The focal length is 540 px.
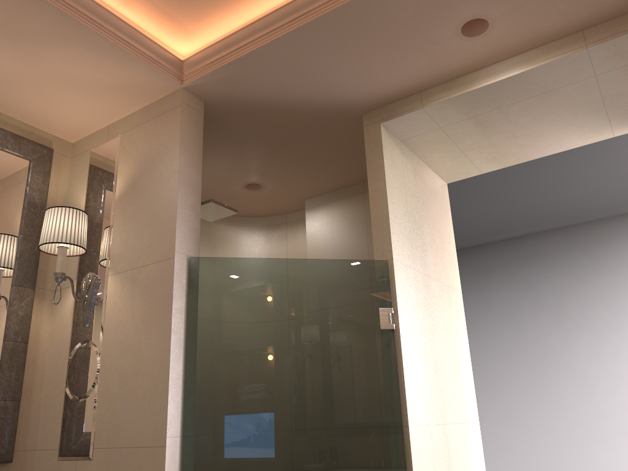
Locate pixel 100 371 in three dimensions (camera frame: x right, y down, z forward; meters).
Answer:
(-0.80, 0.51, 2.04)

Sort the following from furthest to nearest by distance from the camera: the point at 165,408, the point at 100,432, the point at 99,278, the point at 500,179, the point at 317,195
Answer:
the point at 500,179
the point at 317,195
the point at 99,278
the point at 100,432
the point at 165,408

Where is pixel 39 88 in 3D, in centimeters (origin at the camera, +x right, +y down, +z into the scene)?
(-110, -59, 217)

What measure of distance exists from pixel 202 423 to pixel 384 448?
5.58 feet

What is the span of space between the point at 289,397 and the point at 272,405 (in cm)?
18

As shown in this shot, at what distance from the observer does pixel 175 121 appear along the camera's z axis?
218 centimetres

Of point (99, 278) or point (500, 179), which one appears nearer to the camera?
point (99, 278)

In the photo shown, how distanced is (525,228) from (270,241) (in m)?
2.24

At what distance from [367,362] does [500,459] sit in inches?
61.9

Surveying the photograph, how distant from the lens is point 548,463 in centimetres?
411

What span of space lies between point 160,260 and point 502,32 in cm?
150

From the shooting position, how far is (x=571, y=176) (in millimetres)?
3544

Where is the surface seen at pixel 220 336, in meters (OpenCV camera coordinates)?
(-0.92, 1.00, 5.36)

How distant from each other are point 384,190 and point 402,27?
2.15 feet

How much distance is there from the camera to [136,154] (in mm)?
2268

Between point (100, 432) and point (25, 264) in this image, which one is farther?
point (25, 264)

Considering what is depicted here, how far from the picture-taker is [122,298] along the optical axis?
6.80 ft

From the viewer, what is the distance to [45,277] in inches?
91.6

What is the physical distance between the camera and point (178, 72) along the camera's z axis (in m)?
2.17

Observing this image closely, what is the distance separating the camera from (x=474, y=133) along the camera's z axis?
8.19 feet

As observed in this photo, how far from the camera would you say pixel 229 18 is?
81.1 inches

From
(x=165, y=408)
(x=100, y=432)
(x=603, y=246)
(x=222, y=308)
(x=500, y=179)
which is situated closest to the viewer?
(x=165, y=408)

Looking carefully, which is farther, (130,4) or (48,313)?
(48,313)
